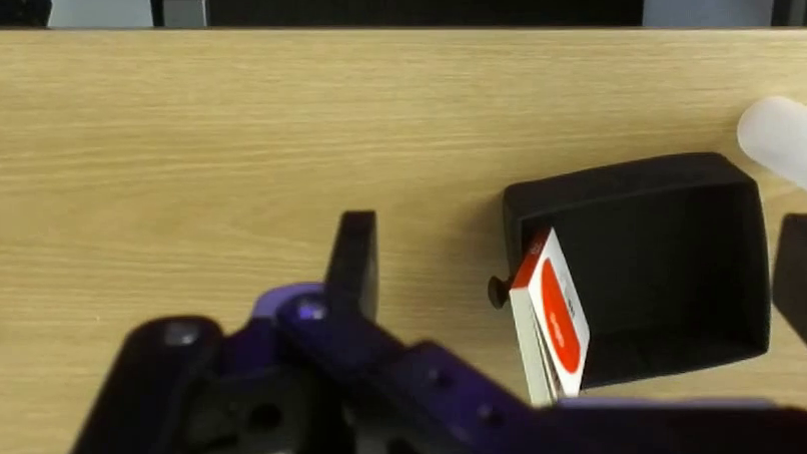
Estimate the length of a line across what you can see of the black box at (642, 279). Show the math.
Physical span ≈ 15.3 cm
Opposite edges: (622, 163), (660, 374)
Apparent span = sqrt((660 - 622)^2 + (374 - 163)^2) = 214 px
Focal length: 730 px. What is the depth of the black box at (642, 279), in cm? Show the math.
Depth = focal length * physical span / apparent span = 730 * 15.3 / 214 = 52.2 cm
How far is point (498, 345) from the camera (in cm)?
58.7
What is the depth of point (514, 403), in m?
0.09
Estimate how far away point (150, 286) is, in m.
0.57
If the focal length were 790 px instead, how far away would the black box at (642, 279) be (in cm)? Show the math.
Depth = focal length * physical span / apparent span = 790 * 15.3 / 214 = 56.5 cm
